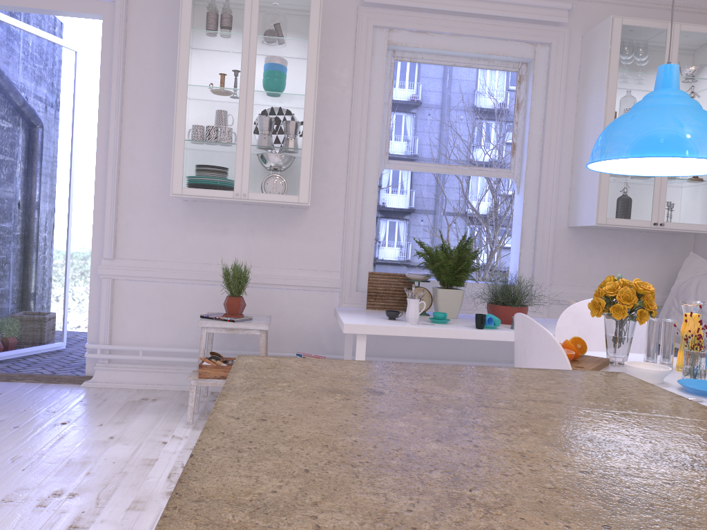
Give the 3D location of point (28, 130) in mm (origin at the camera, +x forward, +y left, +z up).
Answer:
(4478, 2376, 987)

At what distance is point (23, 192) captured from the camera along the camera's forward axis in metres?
4.48

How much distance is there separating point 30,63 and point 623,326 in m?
4.34

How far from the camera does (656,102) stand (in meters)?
2.34

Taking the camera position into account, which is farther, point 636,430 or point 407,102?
point 407,102

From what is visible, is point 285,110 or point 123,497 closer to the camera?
point 123,497

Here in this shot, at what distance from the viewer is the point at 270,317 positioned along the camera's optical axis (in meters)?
3.77

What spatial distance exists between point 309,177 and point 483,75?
156cm

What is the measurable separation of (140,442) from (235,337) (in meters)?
1.18

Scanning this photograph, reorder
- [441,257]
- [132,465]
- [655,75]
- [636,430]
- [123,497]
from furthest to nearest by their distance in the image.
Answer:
[655,75] > [441,257] > [132,465] > [123,497] > [636,430]

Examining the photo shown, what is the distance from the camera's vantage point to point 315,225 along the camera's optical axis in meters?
4.08

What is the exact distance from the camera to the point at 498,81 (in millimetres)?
4306

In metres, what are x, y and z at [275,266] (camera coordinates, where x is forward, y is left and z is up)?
(4.06, 0.52, -0.01)

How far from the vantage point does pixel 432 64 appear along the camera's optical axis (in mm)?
4256

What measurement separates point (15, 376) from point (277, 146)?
7.37 feet

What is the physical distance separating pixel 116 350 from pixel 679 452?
387 centimetres

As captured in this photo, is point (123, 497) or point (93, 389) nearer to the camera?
point (123, 497)

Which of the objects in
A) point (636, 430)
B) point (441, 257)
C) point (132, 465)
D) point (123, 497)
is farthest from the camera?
point (441, 257)

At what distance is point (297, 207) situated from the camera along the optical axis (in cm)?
399

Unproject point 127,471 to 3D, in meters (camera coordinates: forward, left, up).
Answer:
(2.60, 0.96, -0.88)

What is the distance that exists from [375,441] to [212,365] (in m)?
2.81

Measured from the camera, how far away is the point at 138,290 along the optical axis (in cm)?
399

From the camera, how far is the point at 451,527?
0.42 meters
